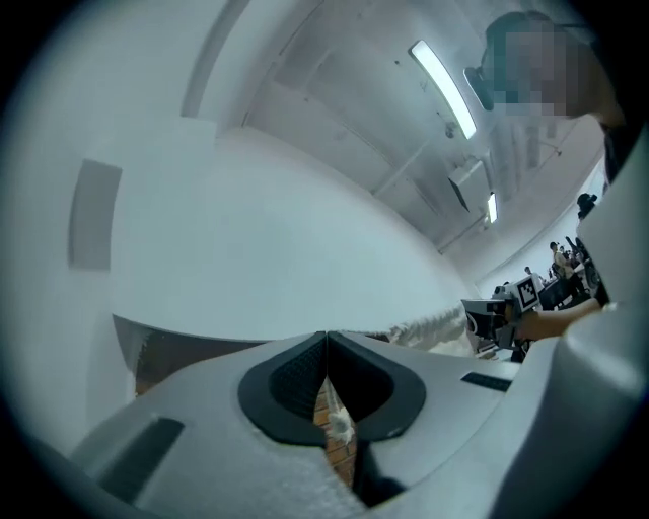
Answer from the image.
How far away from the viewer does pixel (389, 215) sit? It's about 1.90 metres away.
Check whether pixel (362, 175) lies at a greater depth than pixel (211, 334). Yes
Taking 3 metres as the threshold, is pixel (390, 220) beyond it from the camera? No
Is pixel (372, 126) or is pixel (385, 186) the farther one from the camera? Pixel (385, 186) is further.
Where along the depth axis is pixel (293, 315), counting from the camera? Its depth is about 0.46 metres.
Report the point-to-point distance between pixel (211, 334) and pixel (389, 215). They're about 2.12 metres apart.
